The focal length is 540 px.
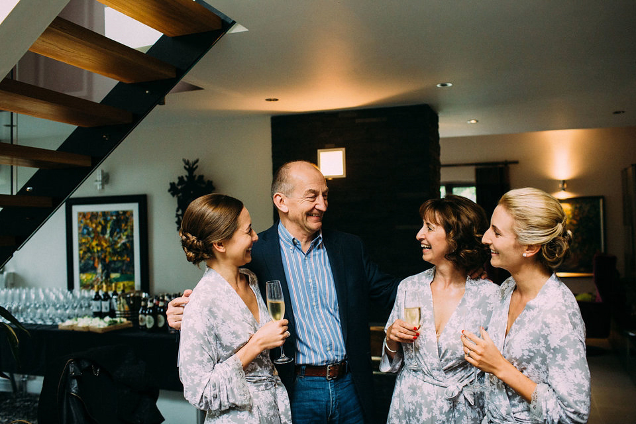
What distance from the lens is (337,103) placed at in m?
5.69

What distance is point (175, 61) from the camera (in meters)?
3.02

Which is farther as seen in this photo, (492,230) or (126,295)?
(126,295)

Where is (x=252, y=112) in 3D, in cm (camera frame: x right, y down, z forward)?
(-74, -112, 606)

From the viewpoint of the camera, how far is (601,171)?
10.4 m

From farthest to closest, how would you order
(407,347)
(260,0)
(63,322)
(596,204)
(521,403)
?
1. (596,204)
2. (63,322)
3. (260,0)
4. (407,347)
5. (521,403)

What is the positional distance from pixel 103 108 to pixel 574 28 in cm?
297

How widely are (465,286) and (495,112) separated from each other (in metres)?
4.88

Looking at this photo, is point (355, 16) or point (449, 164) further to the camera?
point (449, 164)

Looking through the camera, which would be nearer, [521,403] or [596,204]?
[521,403]

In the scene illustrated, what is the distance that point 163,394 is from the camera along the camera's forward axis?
424 cm

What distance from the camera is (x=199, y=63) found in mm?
4047

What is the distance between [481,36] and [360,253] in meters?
2.00

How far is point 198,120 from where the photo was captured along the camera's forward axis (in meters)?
6.52

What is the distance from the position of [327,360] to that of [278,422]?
0.36 m

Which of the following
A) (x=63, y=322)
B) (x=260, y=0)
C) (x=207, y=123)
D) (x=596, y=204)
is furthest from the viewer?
(x=596, y=204)

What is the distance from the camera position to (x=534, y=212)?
1756 mm

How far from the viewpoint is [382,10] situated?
3141mm

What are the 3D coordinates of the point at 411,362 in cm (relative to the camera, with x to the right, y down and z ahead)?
(37, 59, 212)

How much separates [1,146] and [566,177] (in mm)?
10244

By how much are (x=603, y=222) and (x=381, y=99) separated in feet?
22.4

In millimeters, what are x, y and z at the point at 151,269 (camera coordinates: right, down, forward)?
(-2091, 728, 6770)

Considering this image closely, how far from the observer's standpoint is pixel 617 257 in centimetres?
1027
